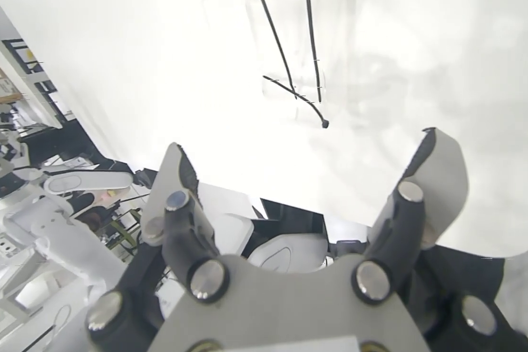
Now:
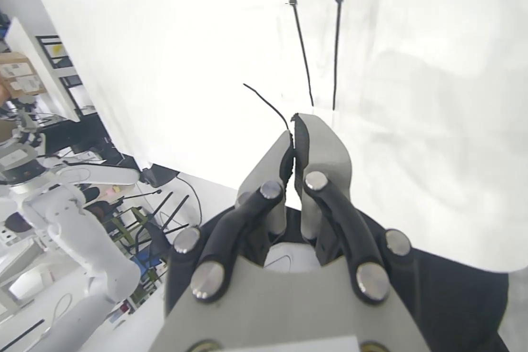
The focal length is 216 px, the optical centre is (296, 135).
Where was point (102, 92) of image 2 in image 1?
[77, 97]
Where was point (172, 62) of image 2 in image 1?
[143, 59]
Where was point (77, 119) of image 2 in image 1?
[60, 125]
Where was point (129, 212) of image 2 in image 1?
[128, 214]
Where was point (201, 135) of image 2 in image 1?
[184, 135]
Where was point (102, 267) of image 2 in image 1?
[99, 275]
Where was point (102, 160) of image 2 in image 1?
[94, 165]
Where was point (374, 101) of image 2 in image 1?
[359, 87]
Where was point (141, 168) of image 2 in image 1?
[134, 171]
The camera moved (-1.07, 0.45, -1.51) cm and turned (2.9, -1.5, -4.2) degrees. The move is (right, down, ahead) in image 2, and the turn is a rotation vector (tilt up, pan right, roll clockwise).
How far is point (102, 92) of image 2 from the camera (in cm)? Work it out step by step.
Match in image 1: (77, 97)
Lens distortion: too large to triangulate
Depth by eye ≈ 57.4 cm
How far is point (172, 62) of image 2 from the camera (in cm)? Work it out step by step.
Match in image 1: (143, 59)
Lens distortion: small
Without the rotation = (143, 59) rotated by (-2.9, 1.5, 4.2) degrees = (159, 62)
Shift in x = 159 - 172 = -13 px
Pixels from centre = 159 - 296 = -137 px
Depth = (focal length · move right - pixels from centre · move ahead) / shift = (216 · (-1.07) - (-137) · (-1.51)) / (-13) = (-231.12 - 206.87) / (-13) = -437.99 / (-13) = 33.7 cm
